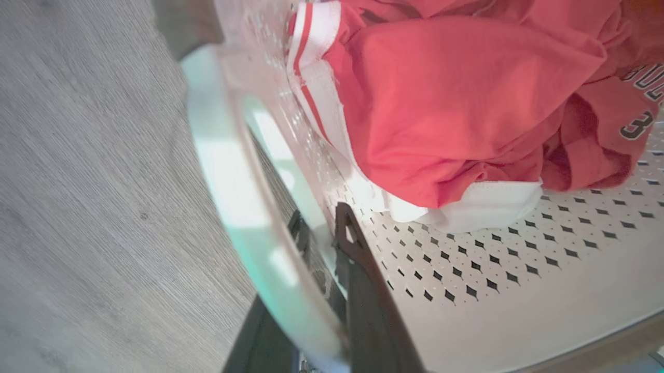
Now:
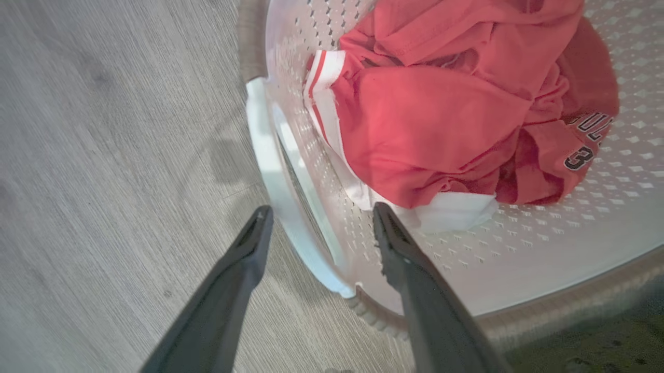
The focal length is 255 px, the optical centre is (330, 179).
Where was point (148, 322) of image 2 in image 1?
[130, 246]
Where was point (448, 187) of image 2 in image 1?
moved
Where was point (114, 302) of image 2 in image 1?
[94, 231]
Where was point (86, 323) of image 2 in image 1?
[70, 255]
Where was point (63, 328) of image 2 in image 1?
[48, 264]
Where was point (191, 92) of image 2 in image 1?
[137, 10]
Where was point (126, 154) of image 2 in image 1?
[82, 79]
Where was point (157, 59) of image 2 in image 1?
out of view
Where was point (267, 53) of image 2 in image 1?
out of view
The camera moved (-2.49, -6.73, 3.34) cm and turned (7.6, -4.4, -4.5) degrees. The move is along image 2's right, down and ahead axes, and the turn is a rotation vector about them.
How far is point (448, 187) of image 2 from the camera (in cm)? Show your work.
In image 1: it moved, so can't triangulate
Depth by eye ≈ 21.2 cm
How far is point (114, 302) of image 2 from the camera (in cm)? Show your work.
In image 1: (94, 231)
Lens distortion: too large to triangulate
Depth by eye ≈ 31.4 cm
